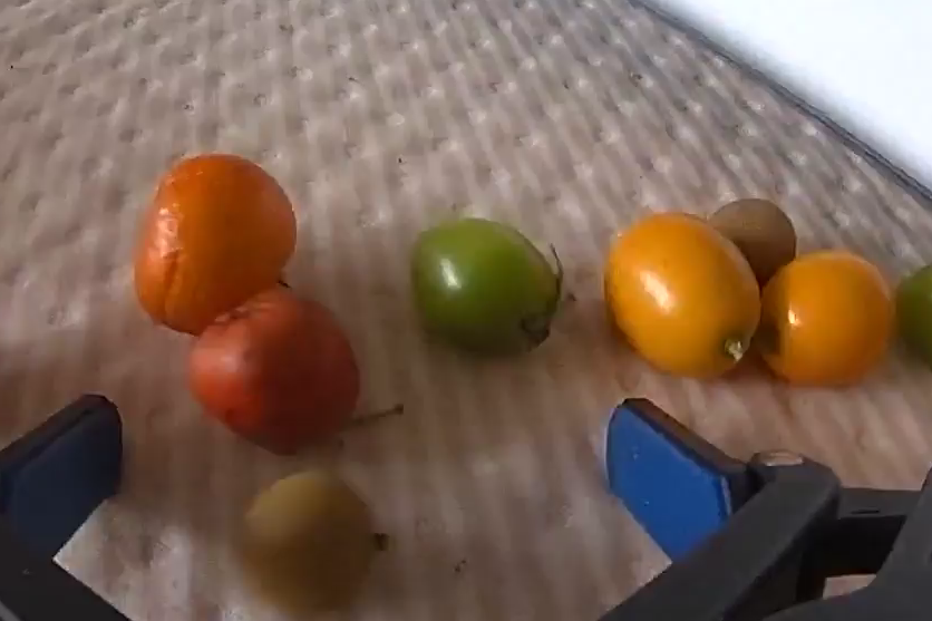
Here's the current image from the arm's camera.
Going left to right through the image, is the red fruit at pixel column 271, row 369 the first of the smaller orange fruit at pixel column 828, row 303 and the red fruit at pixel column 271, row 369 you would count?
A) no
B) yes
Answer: B
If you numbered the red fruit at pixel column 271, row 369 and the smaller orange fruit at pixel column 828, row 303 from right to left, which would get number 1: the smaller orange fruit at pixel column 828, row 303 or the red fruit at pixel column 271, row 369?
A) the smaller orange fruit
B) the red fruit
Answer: A
